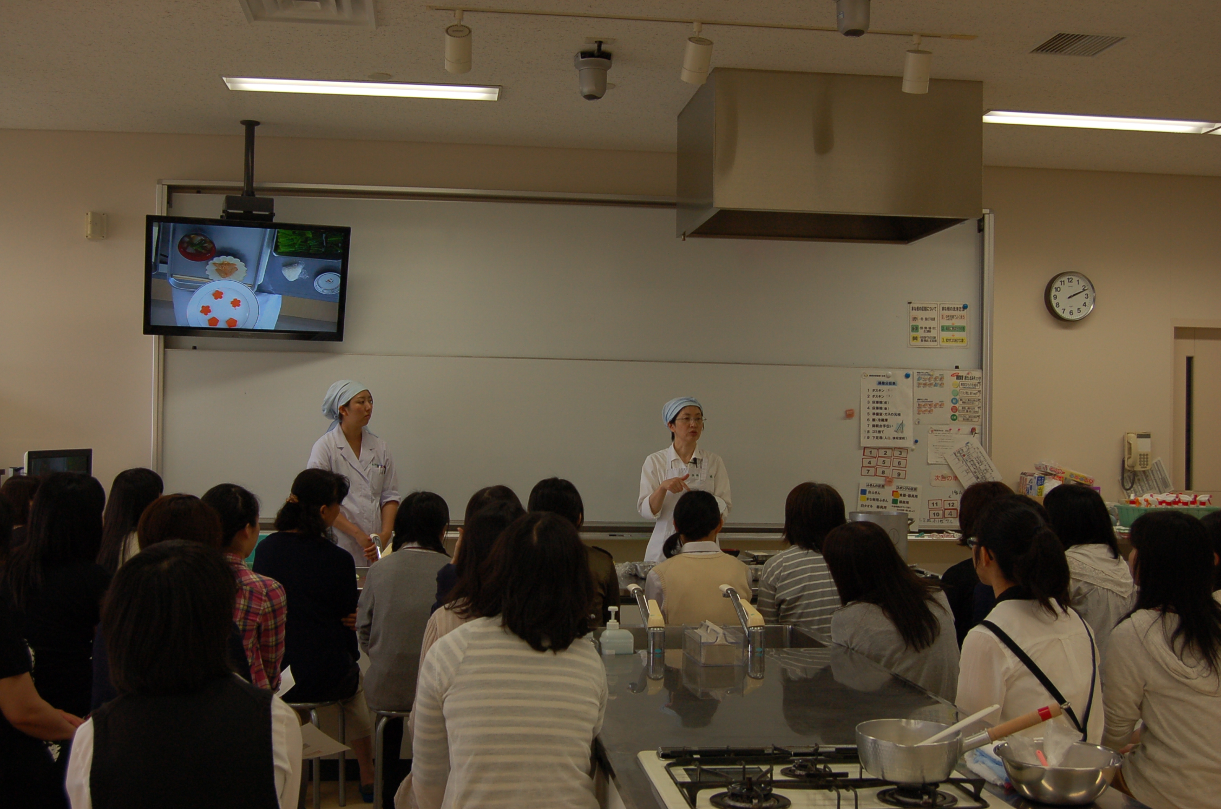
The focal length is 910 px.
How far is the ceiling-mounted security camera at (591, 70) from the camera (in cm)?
352.7
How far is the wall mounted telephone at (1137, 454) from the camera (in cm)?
514.8
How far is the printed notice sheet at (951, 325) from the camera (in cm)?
501.2
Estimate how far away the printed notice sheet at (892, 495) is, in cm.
494.1
